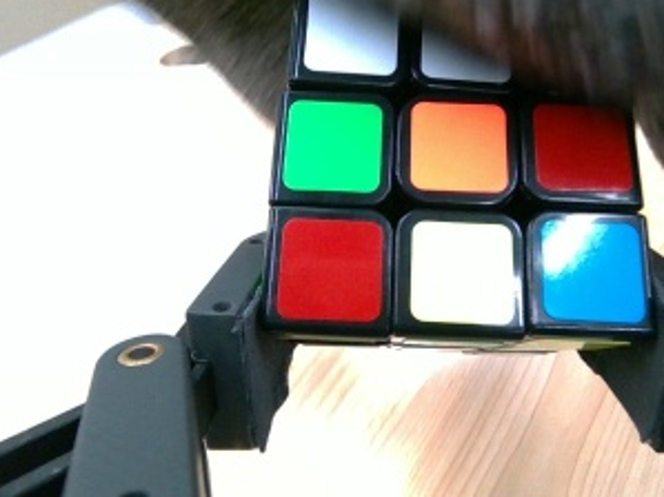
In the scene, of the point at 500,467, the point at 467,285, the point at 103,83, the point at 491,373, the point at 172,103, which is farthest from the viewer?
the point at 103,83

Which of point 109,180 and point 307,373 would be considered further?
point 109,180

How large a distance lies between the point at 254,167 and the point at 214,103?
9.4cm

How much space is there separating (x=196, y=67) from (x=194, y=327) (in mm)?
386

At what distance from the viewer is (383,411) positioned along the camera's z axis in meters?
0.19

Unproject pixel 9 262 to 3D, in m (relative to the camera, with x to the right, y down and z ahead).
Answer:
(-0.178, 0.008, 0.288)

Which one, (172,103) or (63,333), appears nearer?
(63,333)

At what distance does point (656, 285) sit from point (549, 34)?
0.04 metres

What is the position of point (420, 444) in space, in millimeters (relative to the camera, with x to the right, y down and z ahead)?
(33, 73, 175)

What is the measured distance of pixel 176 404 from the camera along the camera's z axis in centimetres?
6.2

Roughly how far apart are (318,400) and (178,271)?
0.355 feet

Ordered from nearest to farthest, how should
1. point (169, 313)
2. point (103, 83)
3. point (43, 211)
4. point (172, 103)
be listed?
point (169, 313), point (43, 211), point (172, 103), point (103, 83)

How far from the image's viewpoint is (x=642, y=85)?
0.255 ft

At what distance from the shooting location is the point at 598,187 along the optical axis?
77 mm

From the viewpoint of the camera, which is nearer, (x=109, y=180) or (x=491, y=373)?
(x=491, y=373)

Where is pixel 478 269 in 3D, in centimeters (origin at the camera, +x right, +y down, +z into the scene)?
(2.3, 0.3, 7.5)

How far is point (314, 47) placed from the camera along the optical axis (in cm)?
8.5

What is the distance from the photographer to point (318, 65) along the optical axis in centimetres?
8.4

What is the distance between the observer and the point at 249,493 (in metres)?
0.18

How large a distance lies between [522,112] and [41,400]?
0.23m

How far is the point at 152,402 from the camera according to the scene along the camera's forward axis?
0.06 m

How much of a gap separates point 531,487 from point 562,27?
14.8cm

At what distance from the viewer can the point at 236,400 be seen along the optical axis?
77 millimetres
